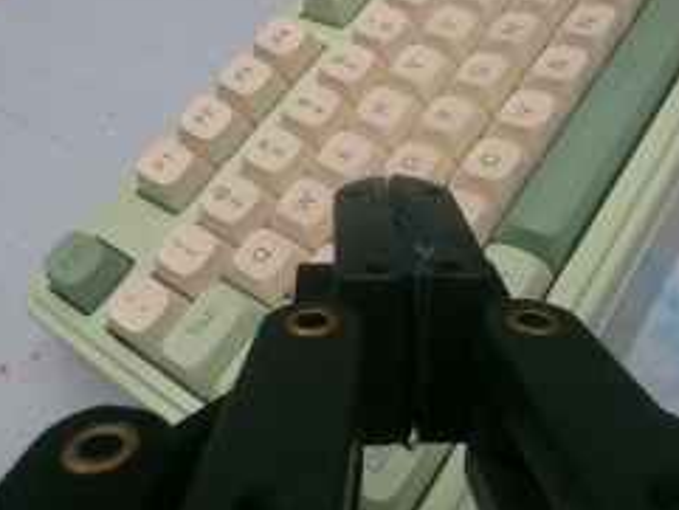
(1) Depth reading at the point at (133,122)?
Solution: 10.3 inches
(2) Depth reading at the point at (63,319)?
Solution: 6.8 inches
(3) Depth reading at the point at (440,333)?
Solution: 3.4 inches
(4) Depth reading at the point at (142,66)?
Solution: 11.2 inches
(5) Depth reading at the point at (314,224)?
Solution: 6.4 inches
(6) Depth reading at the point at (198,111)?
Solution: 7.4 inches
